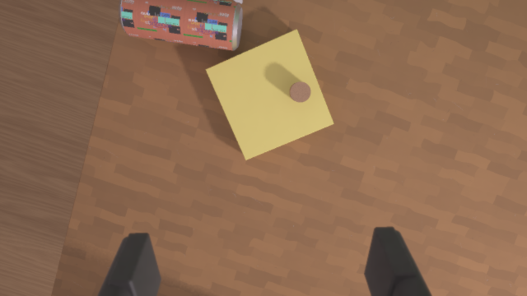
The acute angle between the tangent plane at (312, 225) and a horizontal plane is 0 deg.
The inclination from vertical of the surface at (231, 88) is 90 deg.
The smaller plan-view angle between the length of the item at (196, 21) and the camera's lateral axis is 8 deg.
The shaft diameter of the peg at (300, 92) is 2.4 centimetres.
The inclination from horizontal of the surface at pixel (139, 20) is 26 deg.
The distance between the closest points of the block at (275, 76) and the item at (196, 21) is 0.7 centimetres.
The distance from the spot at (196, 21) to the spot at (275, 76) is 10.9 centimetres.
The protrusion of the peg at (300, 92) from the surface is 1.9 centimetres.
